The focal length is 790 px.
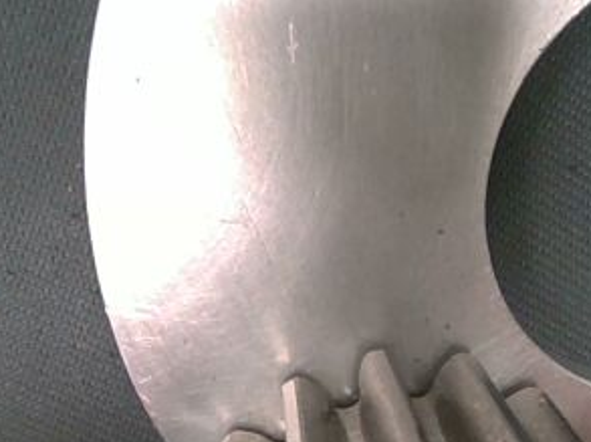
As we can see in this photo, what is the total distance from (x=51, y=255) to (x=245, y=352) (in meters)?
0.03

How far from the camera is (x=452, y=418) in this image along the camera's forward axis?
8.3cm

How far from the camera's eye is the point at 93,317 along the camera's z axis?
0.10 m

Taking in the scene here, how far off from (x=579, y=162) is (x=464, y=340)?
25 mm

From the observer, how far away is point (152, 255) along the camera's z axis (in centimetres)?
8.8

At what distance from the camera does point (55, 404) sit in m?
0.10

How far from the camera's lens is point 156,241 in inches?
3.43

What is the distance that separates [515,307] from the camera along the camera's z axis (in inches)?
3.85

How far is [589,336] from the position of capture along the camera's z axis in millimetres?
100

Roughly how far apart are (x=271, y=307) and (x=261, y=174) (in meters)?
0.01

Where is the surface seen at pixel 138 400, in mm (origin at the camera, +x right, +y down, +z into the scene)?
(-20, 23, 98)

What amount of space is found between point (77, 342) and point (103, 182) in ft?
0.07

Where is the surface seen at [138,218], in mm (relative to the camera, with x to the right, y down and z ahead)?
(-17, 0, 87)

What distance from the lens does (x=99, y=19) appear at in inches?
3.25

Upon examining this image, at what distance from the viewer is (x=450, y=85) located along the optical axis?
0.282 ft

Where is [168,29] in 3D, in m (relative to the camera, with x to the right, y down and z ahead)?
(-0.013, -0.019, 0.083)

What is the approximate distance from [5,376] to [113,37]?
44mm
